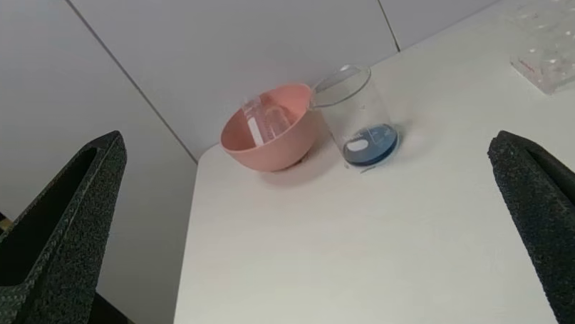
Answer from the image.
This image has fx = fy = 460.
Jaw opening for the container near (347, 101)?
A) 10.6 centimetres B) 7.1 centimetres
B) 7.1 centimetres
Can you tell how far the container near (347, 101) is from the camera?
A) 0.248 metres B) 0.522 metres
B) 0.522 metres
